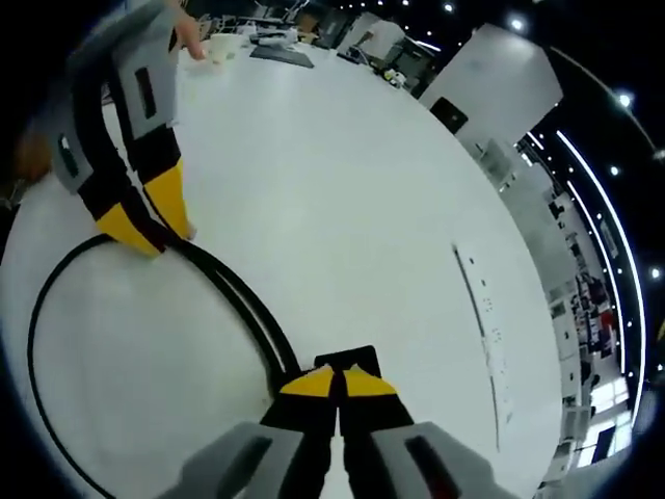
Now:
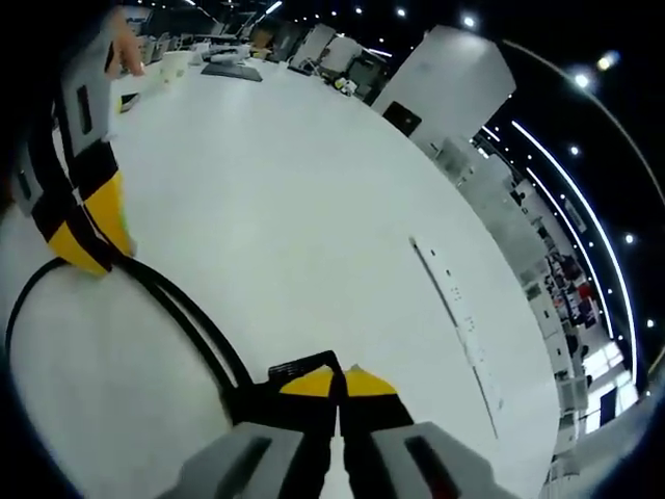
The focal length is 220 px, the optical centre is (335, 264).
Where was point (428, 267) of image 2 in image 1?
[465, 275]
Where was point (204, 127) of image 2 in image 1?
[257, 112]
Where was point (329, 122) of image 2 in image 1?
[380, 115]
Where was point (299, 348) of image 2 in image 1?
[344, 340]
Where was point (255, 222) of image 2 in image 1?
[311, 215]
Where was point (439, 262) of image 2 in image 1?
[476, 271]
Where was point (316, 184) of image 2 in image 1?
[369, 181]
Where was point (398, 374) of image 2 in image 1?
[425, 374]
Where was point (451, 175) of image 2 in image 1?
[494, 178]
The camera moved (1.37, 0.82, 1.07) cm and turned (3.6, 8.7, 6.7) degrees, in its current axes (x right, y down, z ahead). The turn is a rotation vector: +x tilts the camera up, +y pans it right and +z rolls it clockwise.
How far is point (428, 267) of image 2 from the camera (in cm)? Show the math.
Same point in image 1: (465, 275)
Lens distortion: too large to triangulate
Depth ≈ 26.3 cm
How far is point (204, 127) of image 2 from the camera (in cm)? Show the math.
Same point in image 1: (257, 112)
Lens distortion: too large to triangulate
Depth ≈ 21.0 cm
